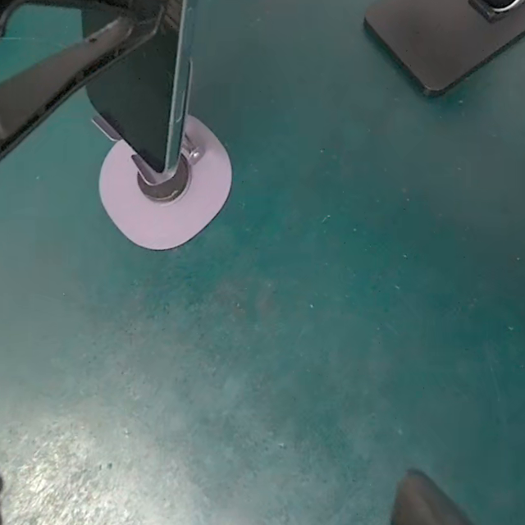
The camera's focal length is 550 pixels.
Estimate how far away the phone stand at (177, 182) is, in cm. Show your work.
Physical size ≈ 8.6 cm
Opposite edges: (99, 183), (230, 182)
Apparent size = √((230 - 99)² + (183 - 182)²) = 131 px
Depth = focal length × physical size / apparent size = 550 × 8.6 / 131 = 36.1 cm
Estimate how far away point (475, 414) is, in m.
0.280
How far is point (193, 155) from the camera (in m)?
0.351
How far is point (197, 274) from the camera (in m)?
0.332
